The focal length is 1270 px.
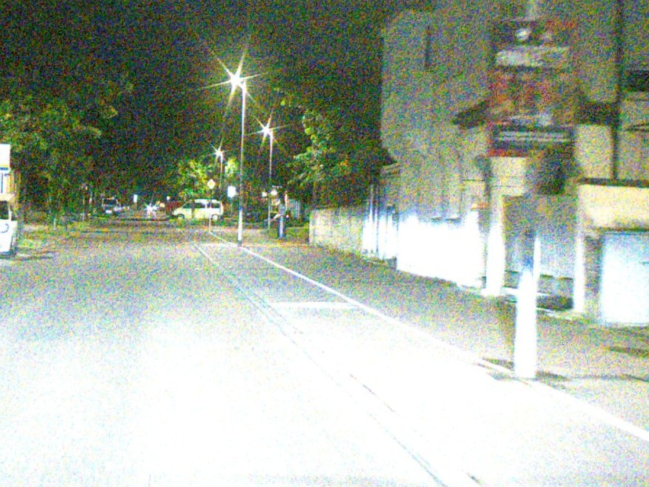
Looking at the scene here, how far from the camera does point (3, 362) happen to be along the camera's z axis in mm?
11744

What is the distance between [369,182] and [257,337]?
896 inches

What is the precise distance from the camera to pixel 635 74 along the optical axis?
2536 centimetres

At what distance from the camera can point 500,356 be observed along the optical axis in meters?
12.8

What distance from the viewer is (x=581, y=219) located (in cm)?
1891

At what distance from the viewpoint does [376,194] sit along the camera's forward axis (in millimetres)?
36316

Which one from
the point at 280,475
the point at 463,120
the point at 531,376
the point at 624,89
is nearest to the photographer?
the point at 280,475

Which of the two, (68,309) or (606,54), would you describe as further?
(606,54)

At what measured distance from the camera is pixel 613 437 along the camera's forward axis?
27.8 ft

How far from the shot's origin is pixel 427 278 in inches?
1033

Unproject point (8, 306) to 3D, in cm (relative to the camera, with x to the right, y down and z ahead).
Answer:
(-458, 87, 1804)

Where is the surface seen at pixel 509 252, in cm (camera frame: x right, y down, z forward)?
(312, 14, 2212)

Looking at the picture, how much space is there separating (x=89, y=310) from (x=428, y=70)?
1266 cm

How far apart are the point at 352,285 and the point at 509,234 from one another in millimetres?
3306

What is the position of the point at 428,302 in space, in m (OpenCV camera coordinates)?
(1.62, 0.87, 20.24)

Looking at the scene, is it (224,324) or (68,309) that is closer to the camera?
(224,324)

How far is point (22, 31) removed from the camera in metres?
43.7

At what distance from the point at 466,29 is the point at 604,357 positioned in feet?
46.2

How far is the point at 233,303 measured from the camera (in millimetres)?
19951

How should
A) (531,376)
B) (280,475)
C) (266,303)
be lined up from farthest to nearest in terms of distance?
(266,303), (531,376), (280,475)

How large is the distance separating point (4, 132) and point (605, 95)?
2528cm

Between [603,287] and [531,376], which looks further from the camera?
[603,287]

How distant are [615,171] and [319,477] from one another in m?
16.2
